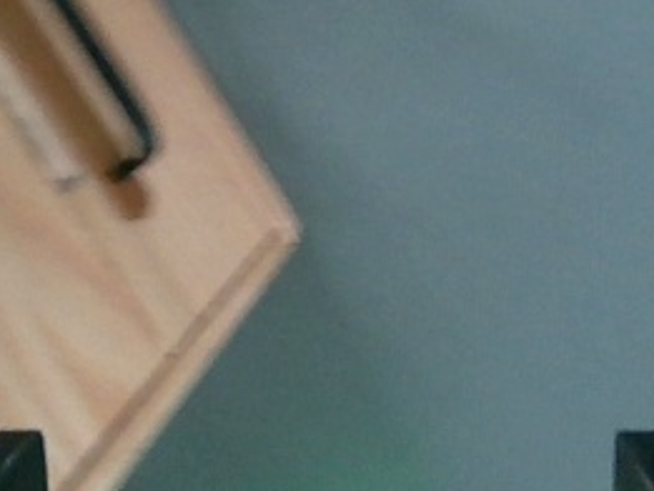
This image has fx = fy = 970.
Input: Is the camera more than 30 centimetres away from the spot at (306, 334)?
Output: yep
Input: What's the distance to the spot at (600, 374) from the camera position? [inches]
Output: around 23.6 inches
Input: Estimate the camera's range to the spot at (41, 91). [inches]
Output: around 18.0 inches
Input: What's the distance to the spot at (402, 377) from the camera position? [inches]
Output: around 25.4 inches
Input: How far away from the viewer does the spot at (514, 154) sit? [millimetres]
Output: around 548 millimetres
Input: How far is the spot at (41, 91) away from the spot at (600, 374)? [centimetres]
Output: around 36.7 centimetres
